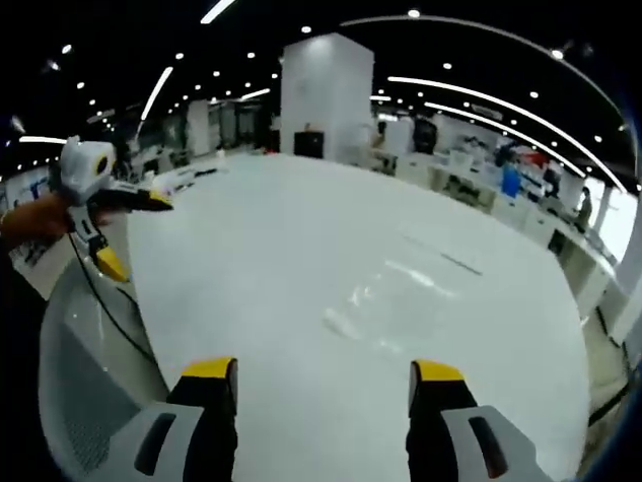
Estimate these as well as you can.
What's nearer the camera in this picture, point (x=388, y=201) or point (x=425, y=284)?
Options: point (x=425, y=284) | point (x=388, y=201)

point (x=425, y=284)

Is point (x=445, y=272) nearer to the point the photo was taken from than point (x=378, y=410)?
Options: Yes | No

No

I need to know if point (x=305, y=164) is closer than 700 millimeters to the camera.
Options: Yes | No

No

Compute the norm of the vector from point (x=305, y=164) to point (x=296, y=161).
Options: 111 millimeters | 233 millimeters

111 millimeters

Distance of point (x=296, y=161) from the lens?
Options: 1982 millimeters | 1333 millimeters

1333 millimeters

